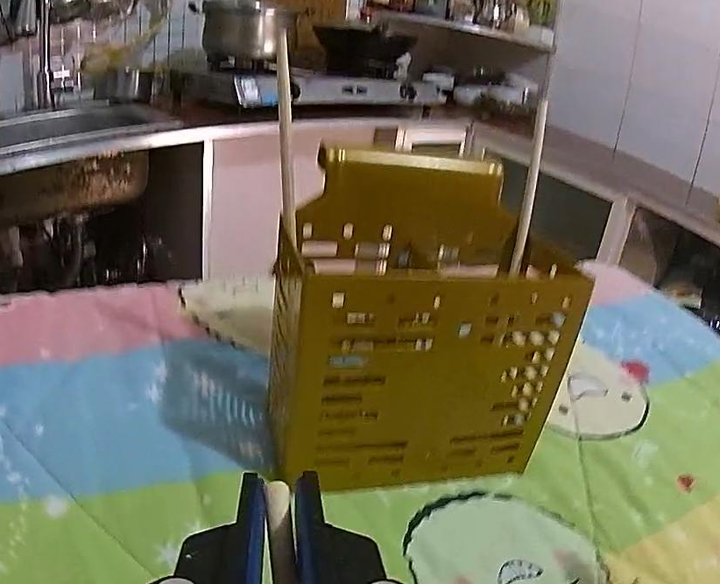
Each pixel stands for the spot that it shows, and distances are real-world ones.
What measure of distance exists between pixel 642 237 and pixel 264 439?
55.25 inches

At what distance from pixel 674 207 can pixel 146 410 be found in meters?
1.366

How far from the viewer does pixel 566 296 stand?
0.257 metres

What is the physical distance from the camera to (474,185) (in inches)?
11.86

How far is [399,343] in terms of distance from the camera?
0.243 m

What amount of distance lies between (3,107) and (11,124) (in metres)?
0.219

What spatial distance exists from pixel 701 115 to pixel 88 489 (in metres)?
2.036

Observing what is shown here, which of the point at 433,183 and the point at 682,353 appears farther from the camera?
the point at 682,353

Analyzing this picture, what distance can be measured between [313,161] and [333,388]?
116.1cm

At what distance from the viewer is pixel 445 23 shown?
1787 mm

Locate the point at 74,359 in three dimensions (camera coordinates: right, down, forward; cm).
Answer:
(-18.9, 4.2, 32.4)

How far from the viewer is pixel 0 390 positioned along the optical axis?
0.285 meters

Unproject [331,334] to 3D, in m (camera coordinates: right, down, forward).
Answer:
(-0.012, 0.018, 0.232)

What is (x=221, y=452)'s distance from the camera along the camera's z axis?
0.930 feet

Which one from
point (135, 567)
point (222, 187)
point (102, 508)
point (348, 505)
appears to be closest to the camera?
point (135, 567)

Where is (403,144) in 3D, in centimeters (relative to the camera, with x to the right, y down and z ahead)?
(12.8, -41.1, 147.8)

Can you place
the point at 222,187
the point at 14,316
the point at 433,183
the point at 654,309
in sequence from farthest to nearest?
1. the point at 222,187
2. the point at 654,309
3. the point at 14,316
4. the point at 433,183

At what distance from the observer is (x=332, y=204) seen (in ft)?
0.928

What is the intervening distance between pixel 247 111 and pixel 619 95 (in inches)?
55.31

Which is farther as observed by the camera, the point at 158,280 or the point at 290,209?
the point at 158,280

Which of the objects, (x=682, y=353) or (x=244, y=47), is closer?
(x=682, y=353)

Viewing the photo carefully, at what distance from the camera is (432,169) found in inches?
11.43

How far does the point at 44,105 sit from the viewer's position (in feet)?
3.920
